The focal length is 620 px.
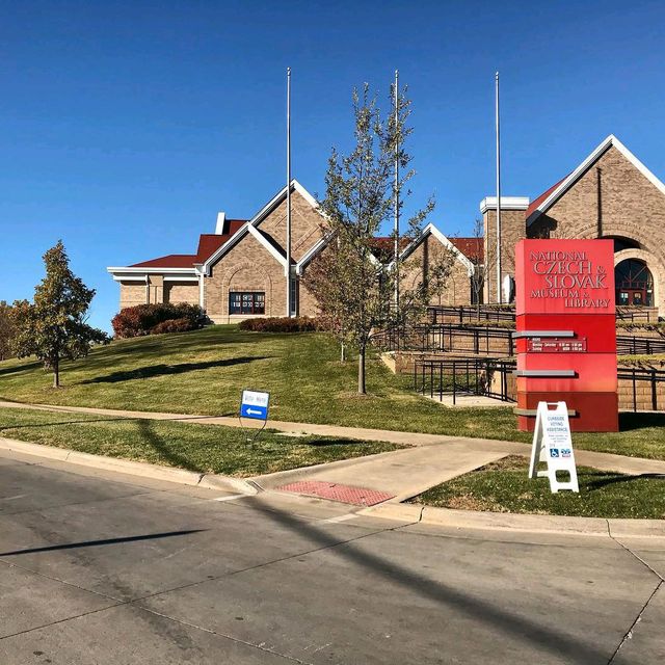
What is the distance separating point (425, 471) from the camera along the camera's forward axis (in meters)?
9.76

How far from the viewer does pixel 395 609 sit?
4711 mm

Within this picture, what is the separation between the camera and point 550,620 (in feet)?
14.8

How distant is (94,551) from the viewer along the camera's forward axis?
20.2 ft

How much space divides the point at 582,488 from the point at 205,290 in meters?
38.0

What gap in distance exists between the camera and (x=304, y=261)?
4353 cm

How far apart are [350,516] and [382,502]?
58 cm

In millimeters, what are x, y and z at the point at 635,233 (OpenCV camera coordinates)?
(20555, -6734, 42312)

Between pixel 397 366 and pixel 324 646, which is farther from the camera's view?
pixel 397 366

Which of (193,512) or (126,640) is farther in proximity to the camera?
(193,512)

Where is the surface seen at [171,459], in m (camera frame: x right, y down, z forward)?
(-2.79, 2.21, 10.83)

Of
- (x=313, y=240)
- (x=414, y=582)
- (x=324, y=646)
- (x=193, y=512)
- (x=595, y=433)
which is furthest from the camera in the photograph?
(x=313, y=240)

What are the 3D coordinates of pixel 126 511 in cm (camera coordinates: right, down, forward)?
(-258, 225, 781)

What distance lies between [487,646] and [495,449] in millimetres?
7865

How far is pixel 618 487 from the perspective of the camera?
8414 mm

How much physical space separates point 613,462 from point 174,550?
7446mm

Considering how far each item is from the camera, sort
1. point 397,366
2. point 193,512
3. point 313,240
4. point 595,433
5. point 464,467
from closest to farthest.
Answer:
point 193,512 < point 464,467 < point 595,433 < point 397,366 < point 313,240

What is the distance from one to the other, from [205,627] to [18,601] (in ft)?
5.23

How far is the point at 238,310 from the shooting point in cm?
4444

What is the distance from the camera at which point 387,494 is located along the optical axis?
8.44 m

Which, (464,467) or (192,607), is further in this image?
(464,467)

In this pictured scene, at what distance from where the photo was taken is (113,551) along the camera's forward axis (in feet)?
20.2

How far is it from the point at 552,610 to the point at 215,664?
2.55m
